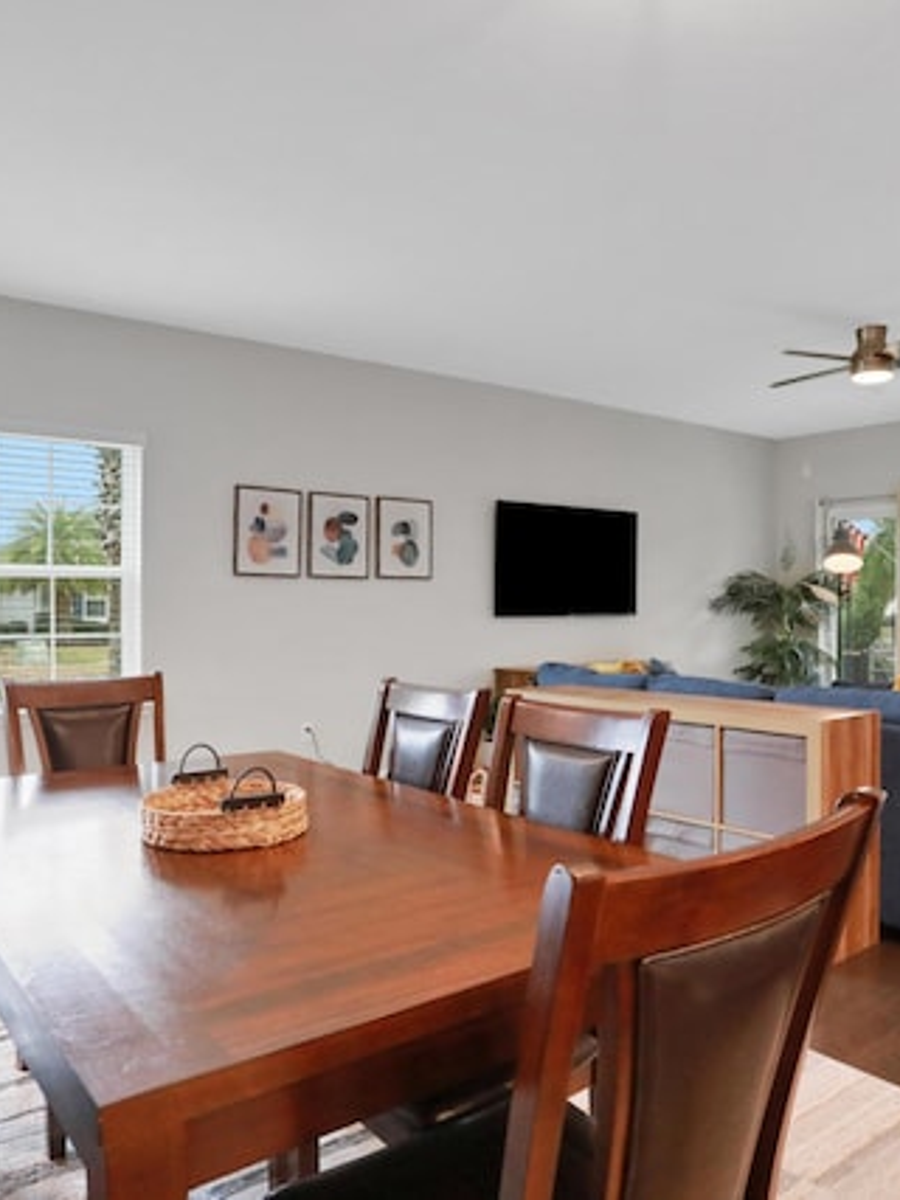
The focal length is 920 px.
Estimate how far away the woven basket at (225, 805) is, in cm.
150.4
